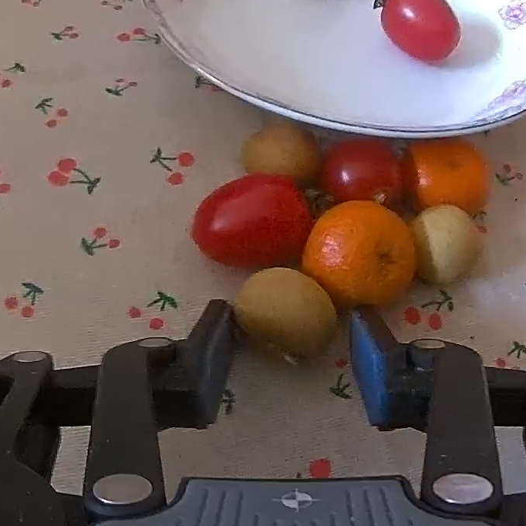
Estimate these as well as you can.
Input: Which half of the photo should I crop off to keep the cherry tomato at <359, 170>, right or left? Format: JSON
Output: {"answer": "left"}
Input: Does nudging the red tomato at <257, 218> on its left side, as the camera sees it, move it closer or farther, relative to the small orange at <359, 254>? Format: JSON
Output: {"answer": "closer"}
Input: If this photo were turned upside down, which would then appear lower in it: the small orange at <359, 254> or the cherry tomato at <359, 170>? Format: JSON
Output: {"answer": "the cherry tomato"}
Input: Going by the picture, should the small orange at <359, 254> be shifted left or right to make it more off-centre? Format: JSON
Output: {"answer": "right"}
